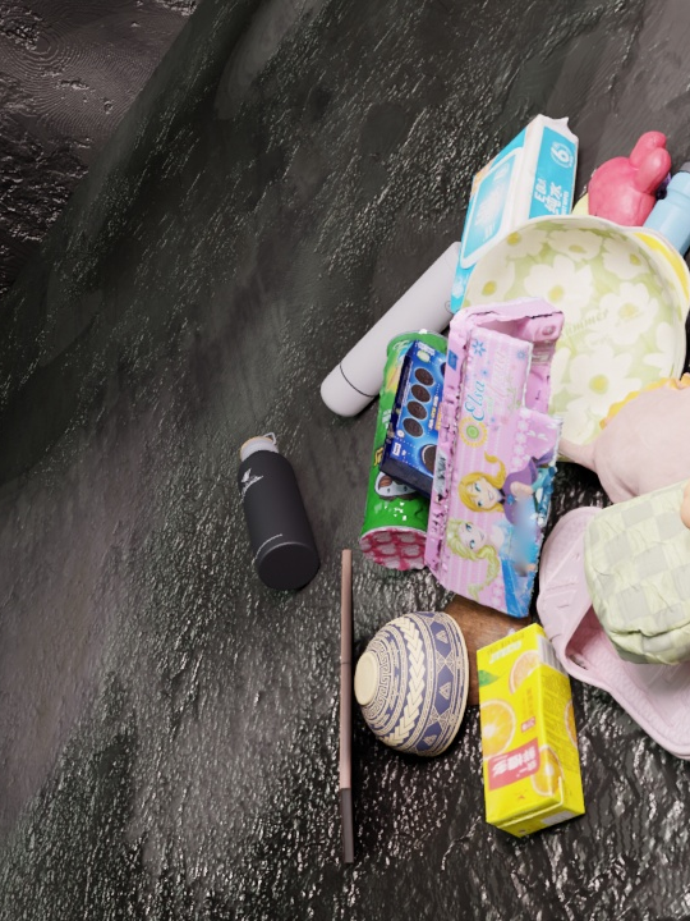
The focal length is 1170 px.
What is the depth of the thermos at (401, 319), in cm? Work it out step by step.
Opposite edges: (460, 249), (320, 395)
Actual span parallel to the image plane ≈ 20.6 cm
Span in pixels = √((460 - 320)² + (395 - 249)²) = 202 px
Depth = focal length · actual span / span in pixels = 1170 · 20.6 / 202 = 119.3 cm
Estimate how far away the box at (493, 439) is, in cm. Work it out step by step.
Opposite edges: (519, 299), (485, 607)
Actual span parallel to the image plane ≈ 22.5 cm
Span in pixels = √((519 - 485)² + (607 - 299)²) = 310 px
Depth = focal length · actual span / span in pixels = 1170 · 22.5 / 310 = 84.9 cm
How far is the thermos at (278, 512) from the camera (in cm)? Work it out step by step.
Opposite edges: (258, 436), (292, 590)
Actual span parallel to the image plane ≈ 16.9 cm
Span in pixels = √((292 - 258)² + (590 - 436)²) = 158 px
Depth = focal length · actual span / span in pixels = 1170 · 16.9 / 158 = 125.1 cm
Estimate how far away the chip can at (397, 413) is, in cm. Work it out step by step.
Opposite edges: (415, 331), (389, 568)
Actual span parallel to the image plane ≈ 21.8 cm
Span in pixels = √((415 - 389)² + (568 - 331)²) = 238 px
Depth = focal length · actual span / span in pixels = 1170 · 21.8 / 238 = 107.2 cm
